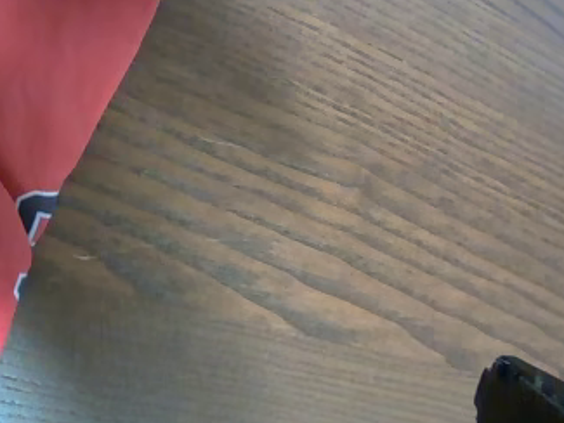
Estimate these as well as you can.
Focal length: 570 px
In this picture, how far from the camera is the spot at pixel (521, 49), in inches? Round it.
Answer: It's about 13 inches away.
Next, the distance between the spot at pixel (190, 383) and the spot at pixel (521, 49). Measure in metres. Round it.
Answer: Just about 0.25 metres.
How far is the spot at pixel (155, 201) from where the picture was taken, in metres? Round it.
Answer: It's 0.22 metres away.
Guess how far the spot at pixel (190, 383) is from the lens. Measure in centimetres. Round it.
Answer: Around 23 centimetres.
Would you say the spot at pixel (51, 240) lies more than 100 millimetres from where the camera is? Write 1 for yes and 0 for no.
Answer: 1
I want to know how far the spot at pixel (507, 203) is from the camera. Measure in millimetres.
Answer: Around 316 millimetres.
